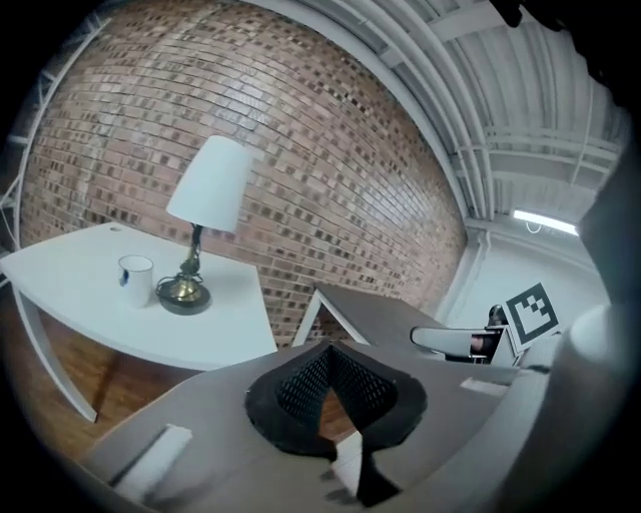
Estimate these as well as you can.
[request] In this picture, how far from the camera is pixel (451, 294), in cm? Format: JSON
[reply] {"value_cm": 257.0}
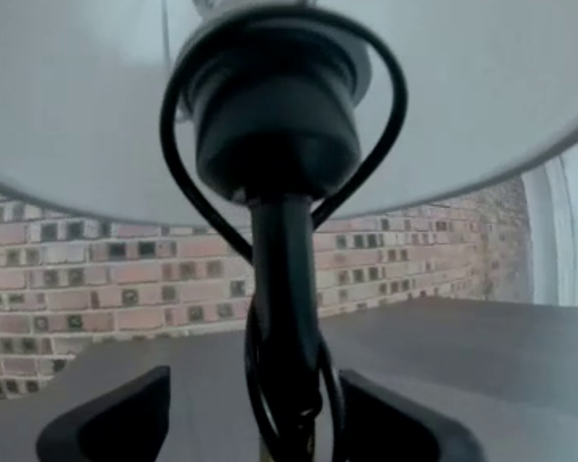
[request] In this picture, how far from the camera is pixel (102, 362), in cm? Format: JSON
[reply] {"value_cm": 34.4}
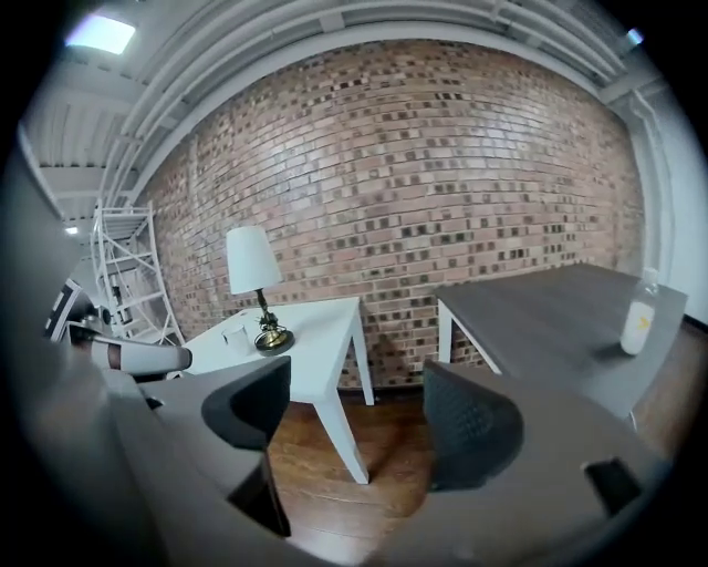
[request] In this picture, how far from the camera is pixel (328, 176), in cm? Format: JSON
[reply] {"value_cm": 75.3}
